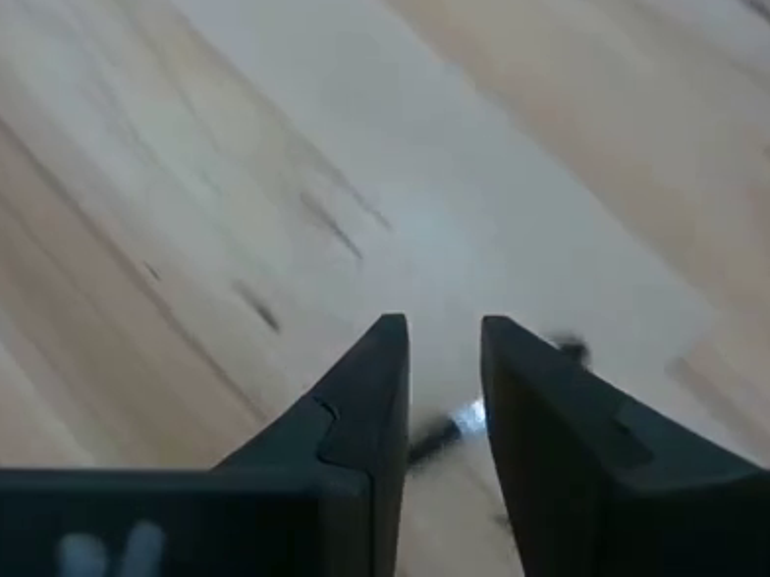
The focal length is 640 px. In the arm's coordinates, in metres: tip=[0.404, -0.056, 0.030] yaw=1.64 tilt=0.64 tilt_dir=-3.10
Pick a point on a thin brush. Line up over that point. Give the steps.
Thin brush: pixel (435, 442)
Spot straight below the gripper: (422, 360)
Gap right in the image: about 0.003 m
Gap up in the image: about -0.019 m
Image right, in the arm's axes = (cos(yaw), sin(yaw)) = (cos(1.64), sin(1.64)) = (-0.069, 0.998)
Image up, in the arm's axes = (-sin(yaw), cos(yaw)) = (-0.998, -0.069)
Move = gap right * image right + gap up * image up = 0.003 * (-0.069, 0.998) + (-0.019) * (-0.998, -0.069) = (0.019, 0.004) m
New position = tip + move = (0.404, -0.056) + (0.019, 0.004) = (0.423, -0.052) m
Length of the move = sqrt(0.019^2 + 0.004^2) = 0.019 m
Lined up to begin with (within 0.02 m)? 0.019 < 0.02, so yes
